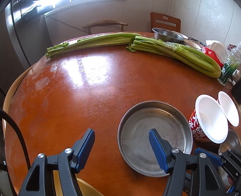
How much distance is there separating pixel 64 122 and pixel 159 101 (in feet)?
0.649

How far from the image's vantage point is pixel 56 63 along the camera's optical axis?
1.042 ft

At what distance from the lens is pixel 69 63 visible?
30.6cm

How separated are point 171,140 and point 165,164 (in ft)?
0.391

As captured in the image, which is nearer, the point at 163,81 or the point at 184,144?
the point at 184,144

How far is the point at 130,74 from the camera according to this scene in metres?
0.268

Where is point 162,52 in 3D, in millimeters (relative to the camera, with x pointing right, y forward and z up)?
(156, 331, 175)

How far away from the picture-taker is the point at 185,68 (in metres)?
0.305

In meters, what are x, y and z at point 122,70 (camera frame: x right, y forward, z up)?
(0.005, 0.277, 0.076)

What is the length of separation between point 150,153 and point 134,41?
0.360 metres

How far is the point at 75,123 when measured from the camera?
0.181 metres

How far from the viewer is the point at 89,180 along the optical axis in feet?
0.393

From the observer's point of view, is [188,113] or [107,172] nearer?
[107,172]

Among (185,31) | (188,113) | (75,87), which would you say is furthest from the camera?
(185,31)

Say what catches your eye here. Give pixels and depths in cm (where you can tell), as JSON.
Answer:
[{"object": "yellow plate", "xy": [90, 193]}, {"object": "round steel plate", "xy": [140, 137], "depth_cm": 16.7}, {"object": "green bottle", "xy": [229, 66]}, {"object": "steel bowl", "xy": [168, 35]}]

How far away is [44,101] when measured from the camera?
212 mm

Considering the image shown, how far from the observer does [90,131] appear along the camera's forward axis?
10.6cm
